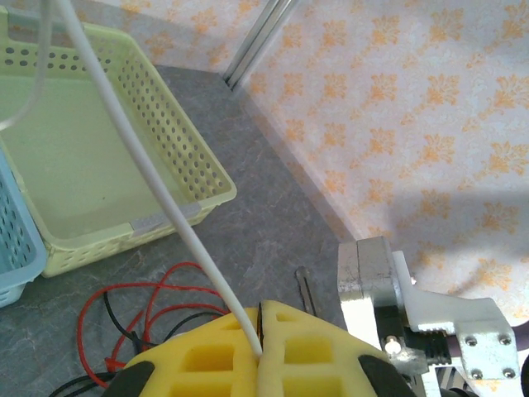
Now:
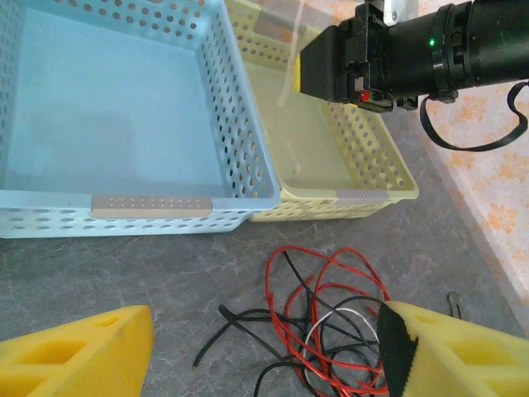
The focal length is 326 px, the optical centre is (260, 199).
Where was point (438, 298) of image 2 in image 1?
[286, 279]
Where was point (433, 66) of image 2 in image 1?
moved
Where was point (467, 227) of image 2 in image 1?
[308, 198]
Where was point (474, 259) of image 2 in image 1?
[318, 226]
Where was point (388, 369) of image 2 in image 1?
on the gripper
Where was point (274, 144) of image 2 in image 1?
[73, 172]
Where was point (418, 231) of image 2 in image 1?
[260, 218]
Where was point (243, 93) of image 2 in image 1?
out of view
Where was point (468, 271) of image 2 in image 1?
[312, 241]
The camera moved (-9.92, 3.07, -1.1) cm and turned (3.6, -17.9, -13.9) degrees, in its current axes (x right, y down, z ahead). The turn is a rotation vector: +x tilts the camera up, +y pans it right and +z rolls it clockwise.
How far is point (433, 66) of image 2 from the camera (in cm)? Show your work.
Same point in image 1: it moved, so can't triangulate
Depth ≈ 22.0 cm
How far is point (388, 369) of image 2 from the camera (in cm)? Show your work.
Same point in image 1: it moves with the camera, so can't triangulate
Depth ≈ 8.7 cm
